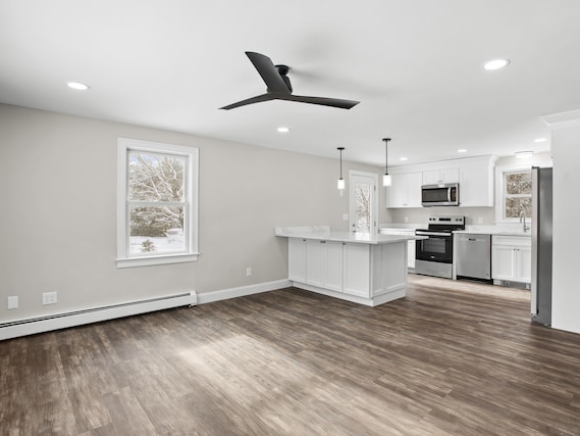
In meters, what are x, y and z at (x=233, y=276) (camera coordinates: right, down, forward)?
(-0.83, 0.87, 4.89)

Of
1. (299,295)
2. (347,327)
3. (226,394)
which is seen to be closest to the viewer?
(226,394)

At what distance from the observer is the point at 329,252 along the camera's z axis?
15.5ft

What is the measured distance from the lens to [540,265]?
3.58 metres

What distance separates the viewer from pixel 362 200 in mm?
6950

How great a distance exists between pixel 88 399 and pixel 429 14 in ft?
10.3

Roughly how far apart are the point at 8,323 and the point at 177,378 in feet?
6.99

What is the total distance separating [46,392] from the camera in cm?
230

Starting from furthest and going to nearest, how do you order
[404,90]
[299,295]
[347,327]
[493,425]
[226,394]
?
[299,295]
[347,327]
[404,90]
[226,394]
[493,425]

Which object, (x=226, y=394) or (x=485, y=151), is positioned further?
(x=485, y=151)

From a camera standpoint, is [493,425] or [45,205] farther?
[45,205]

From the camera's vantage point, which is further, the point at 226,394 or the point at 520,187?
the point at 520,187

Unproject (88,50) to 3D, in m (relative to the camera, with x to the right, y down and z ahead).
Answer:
(-1.35, -1.12, 2.25)

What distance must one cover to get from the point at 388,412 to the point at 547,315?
2.75 meters

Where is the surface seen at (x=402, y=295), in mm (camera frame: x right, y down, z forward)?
(1654, 1140, 4709)

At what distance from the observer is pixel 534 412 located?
1.93 meters

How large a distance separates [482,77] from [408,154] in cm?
333

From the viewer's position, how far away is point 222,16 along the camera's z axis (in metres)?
1.83

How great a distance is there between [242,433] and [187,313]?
2.48 m

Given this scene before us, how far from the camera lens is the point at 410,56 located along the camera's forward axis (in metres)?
2.21

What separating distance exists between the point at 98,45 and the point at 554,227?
4466 mm

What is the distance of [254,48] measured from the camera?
7.06ft

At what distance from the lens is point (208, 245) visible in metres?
4.64
